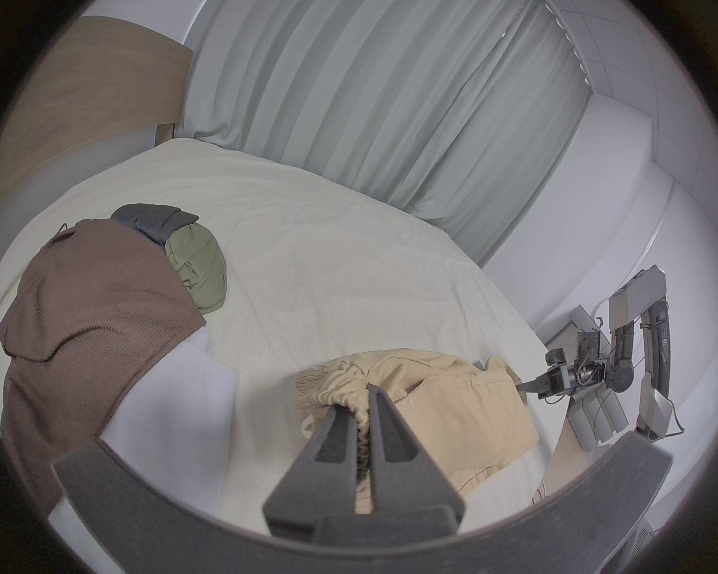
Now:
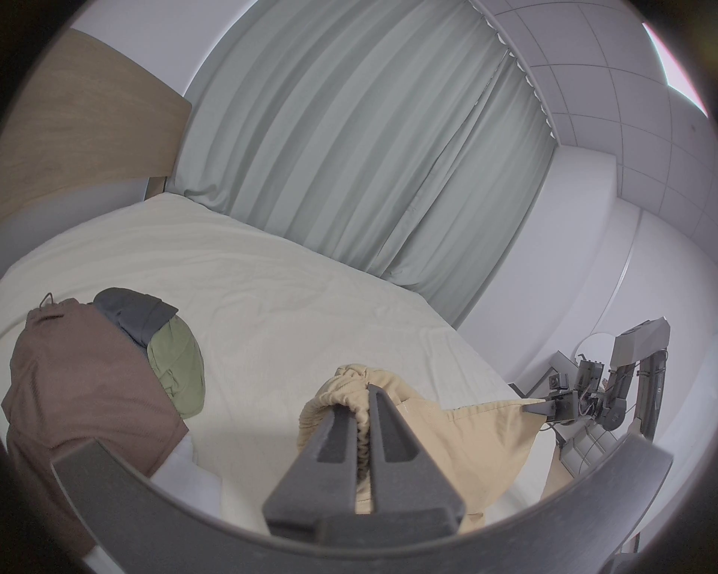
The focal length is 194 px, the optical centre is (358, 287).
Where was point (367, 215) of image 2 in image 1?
[388, 142]
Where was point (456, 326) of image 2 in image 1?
[481, 265]
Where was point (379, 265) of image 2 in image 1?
[402, 196]
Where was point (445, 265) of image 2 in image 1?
[472, 201]
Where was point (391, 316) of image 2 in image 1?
[416, 242]
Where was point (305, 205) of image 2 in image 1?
[322, 134]
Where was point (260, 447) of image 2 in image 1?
[284, 341]
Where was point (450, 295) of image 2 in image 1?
[474, 234]
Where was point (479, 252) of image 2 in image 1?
[508, 191]
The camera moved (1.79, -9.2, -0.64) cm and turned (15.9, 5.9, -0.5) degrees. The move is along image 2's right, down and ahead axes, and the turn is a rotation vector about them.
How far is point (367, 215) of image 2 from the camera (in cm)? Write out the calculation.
Match in image 1: (388, 142)
Lens distortion: too large to triangulate
Depth: about 121.9 cm
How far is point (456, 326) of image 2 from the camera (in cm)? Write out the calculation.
Match in image 1: (481, 265)
Lens distortion: too large to triangulate
Depth: about 205.1 cm
